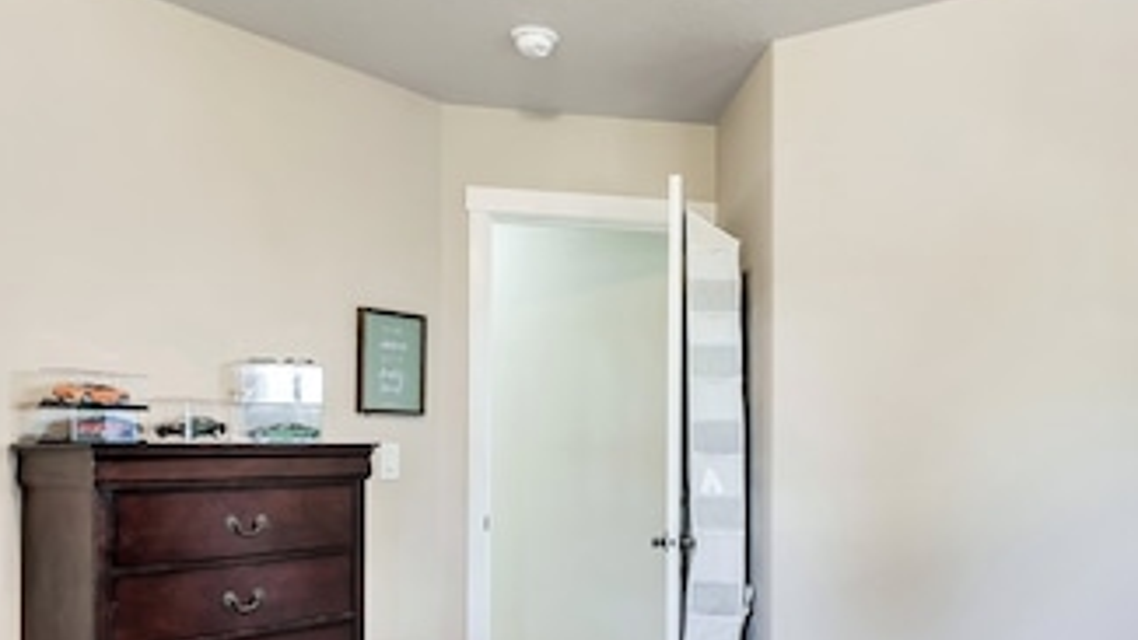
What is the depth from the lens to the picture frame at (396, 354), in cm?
349.0
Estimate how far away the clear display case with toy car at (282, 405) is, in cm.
301.0
